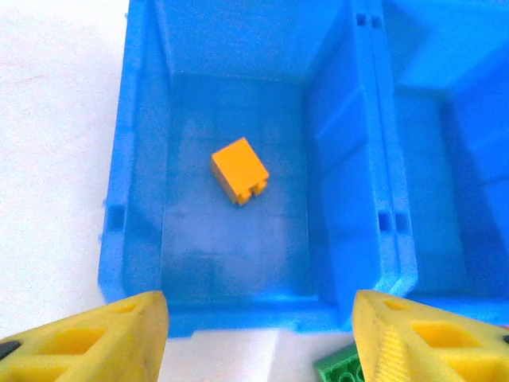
If one person said the green lego located at (339, 366) is left of the yellow brick located at (239, 170) and another said the yellow brick located at (239, 170) is left of the green lego located at (339, 366), which claim would be wrong, the second claim or the first claim? The first claim.
If the green lego located at (339, 366) is to end up where the yellow brick located at (239, 170) is now, must it go left or right in the camera view? Left.
